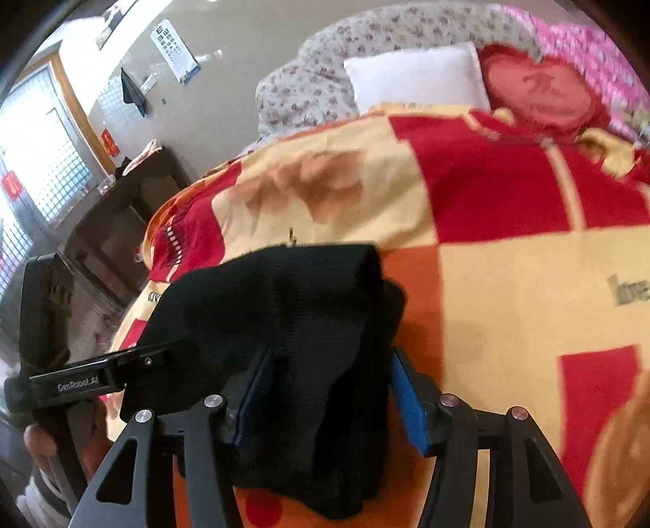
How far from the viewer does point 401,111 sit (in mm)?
320

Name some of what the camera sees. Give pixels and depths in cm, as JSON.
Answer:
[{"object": "floral quilt", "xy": [325, 81], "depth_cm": 62.4}, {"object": "pants", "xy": [309, 325], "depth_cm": 12.4}, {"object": "dark wooden table", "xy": [134, 203], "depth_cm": 174.3}]

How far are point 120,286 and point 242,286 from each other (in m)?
2.309

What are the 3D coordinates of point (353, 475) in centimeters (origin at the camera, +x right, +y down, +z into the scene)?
(1.2, 8.5, 9.0)

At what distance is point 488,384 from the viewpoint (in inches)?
4.53

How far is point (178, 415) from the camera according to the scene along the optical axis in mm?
69

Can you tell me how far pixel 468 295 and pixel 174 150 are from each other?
187.3cm

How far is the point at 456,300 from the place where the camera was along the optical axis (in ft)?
0.513

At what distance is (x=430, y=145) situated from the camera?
17.8cm

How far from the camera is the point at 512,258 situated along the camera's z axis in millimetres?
150

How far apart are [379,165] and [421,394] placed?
7.34 inches

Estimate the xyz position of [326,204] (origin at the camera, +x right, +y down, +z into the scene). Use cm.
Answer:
(-0.1, -7.9, 22.8)

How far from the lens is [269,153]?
370 millimetres

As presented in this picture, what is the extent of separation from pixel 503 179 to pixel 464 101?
527 millimetres

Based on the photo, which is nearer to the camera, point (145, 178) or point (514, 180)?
point (514, 180)

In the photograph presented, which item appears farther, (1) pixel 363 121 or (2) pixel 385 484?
(1) pixel 363 121

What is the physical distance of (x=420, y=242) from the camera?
193mm

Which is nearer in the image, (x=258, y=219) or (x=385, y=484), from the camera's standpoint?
(x=385, y=484)
